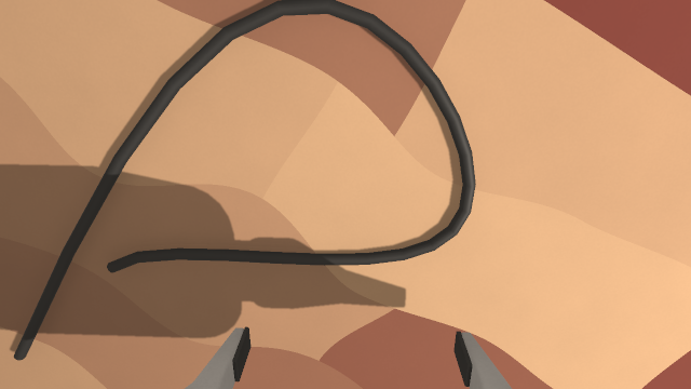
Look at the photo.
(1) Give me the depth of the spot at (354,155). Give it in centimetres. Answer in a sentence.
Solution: The camera is separated from the spot at (354,155) by 13.0 centimetres.
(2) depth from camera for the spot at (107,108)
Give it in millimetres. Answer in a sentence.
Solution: In camera coordinates, the spot at (107,108) has a depth of 128 millimetres.
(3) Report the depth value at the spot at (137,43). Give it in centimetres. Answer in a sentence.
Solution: The z-distance from the camera to the spot at (137,43) is 12.1 centimetres.
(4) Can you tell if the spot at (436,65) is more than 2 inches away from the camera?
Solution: Yes.
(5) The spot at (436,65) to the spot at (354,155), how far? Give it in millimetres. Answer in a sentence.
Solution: Measured point to point, the spot at (436,65) and the spot at (354,155) are 36 millimetres apart.
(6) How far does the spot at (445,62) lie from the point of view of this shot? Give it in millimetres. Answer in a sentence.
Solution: The z-distance from the camera to the spot at (445,62) is 119 millimetres.
